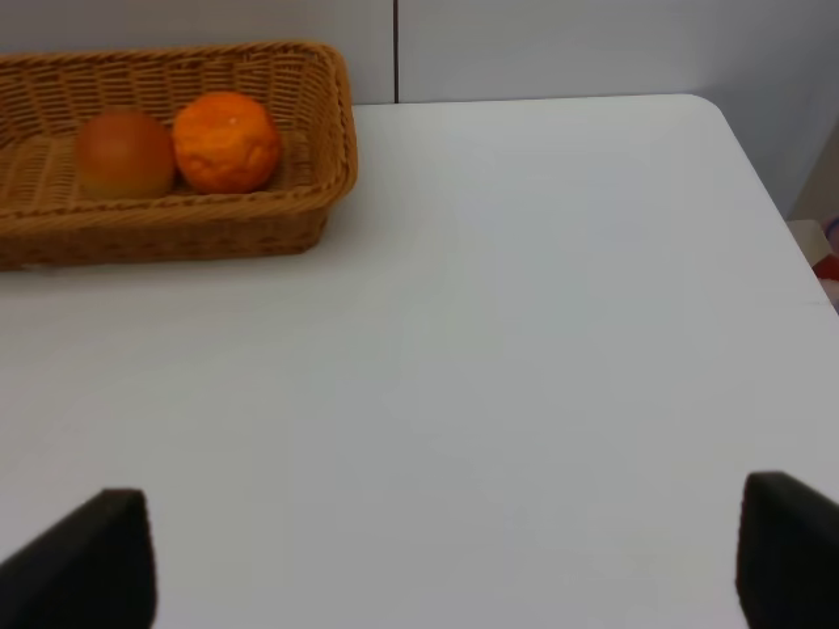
**What forward advance puts the fingertips level with the fruit at (228, 147)? (Unit: millimetres) A rough figure will do.**
~420 mm.

**Before grasping the fruit at (228, 147), should you move the gripper right? Return a boolean.**
False

